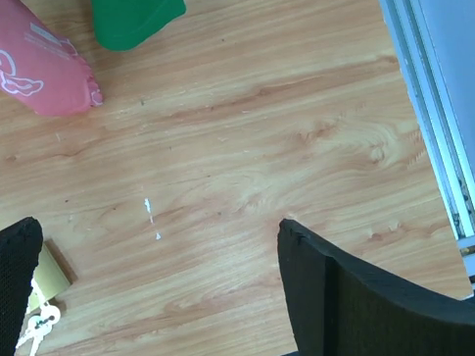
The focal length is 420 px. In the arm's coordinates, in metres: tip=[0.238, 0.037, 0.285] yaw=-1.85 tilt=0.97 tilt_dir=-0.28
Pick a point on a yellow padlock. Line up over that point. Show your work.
Yellow padlock: pixel (49, 276)
Where the gripper would land: (171, 223)
Gap right in the image ≈ -0.116 m
Gap up in the image ≈ -0.050 m
Image right, in the arm's axes = (cos(yaw), sin(yaw)) = (cos(-1.85), sin(-1.85)) = (-0.276, -0.961)
Image up, in the arm's axes = (-sin(yaw), cos(yaw)) = (0.961, -0.276)
Move = gap right · image right + gap up · image up = -0.116 · (-0.276, -0.961) + (-0.050) · (0.961, -0.276) = (-0.016, 0.125) m
New position = tip + move = (0.238, 0.037) + (-0.016, 0.125) = (0.222, 0.162) m
Distance to move = √((-0.016)² + 0.125²) = 0.126 m
Lined up before moving (within 0.02 m)? 0.126 ≥ 0.02, so no
